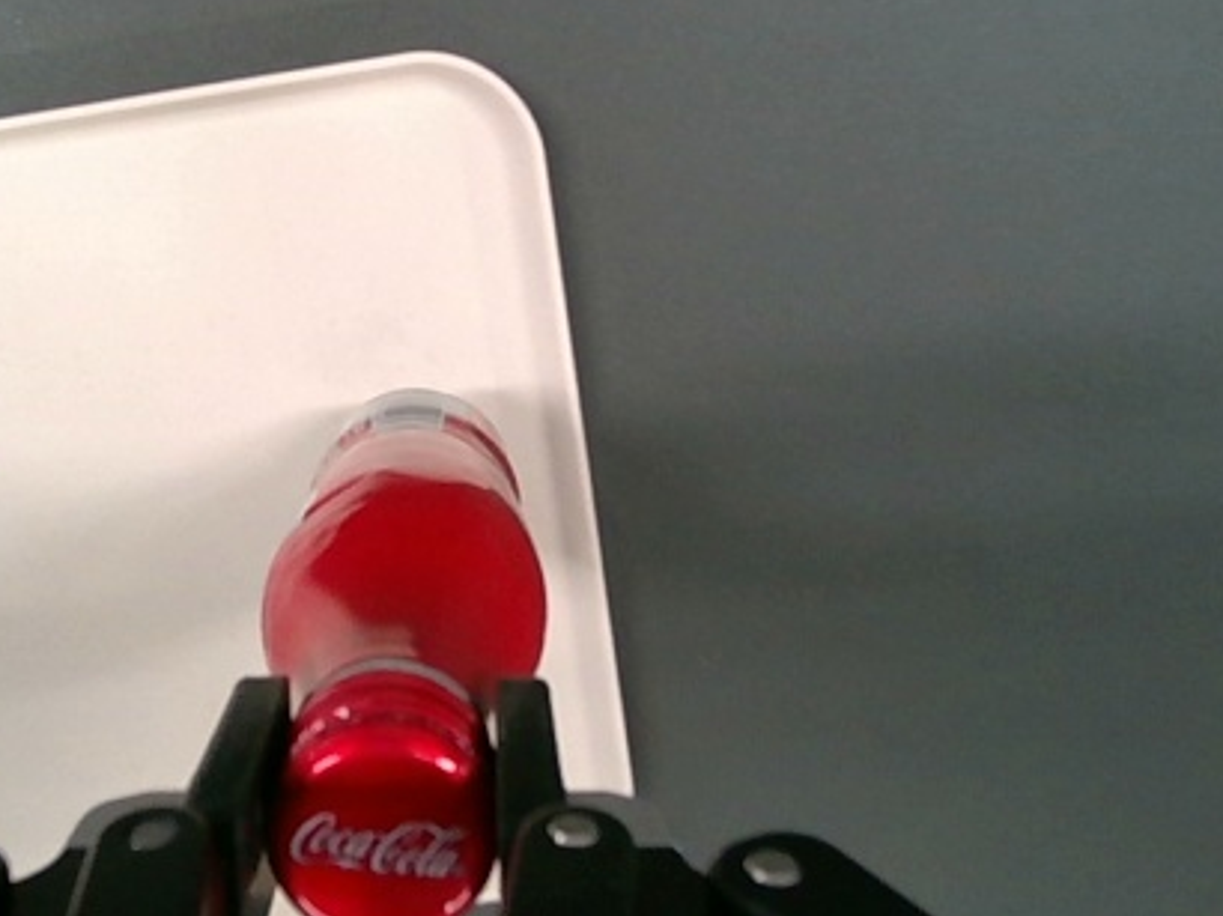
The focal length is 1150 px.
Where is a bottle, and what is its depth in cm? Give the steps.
Pixel: (407, 601)
Endpoints: (269, 666), (535, 666)
Size in pixels = 535 − 269 = 266 px
Actual size ≈ 3.8 cm
Depth = focal length × actual size ÷ size in pixels = 1150 × 3.8 ÷ 266 = 16.4 cm
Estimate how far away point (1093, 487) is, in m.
0.32
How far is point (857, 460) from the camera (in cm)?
32.5
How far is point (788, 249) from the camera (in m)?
0.32
